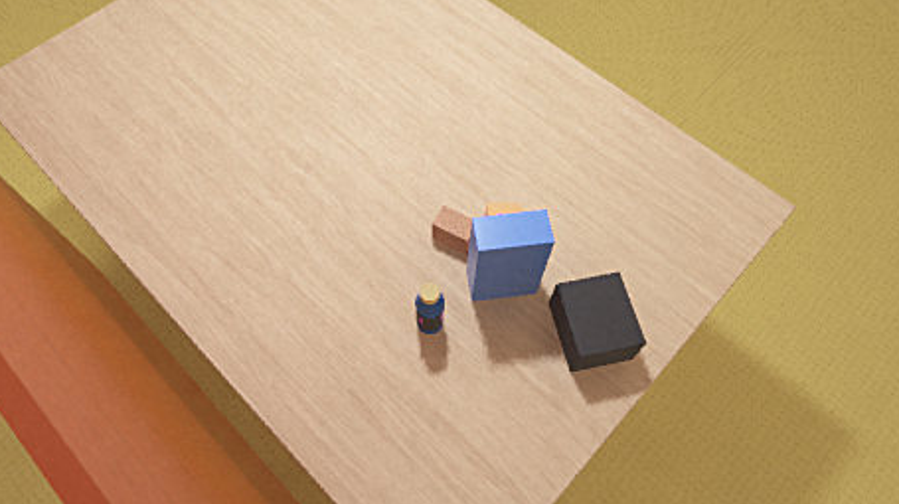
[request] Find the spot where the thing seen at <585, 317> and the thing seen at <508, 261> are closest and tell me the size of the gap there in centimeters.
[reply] 2.5
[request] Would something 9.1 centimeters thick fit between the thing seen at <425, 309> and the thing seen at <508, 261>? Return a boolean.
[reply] False
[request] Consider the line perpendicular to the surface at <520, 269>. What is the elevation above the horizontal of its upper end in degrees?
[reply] 0
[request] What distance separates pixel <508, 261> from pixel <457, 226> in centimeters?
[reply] 15.9
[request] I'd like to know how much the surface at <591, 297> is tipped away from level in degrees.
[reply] 0
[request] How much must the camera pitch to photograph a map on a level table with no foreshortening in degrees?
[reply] 26
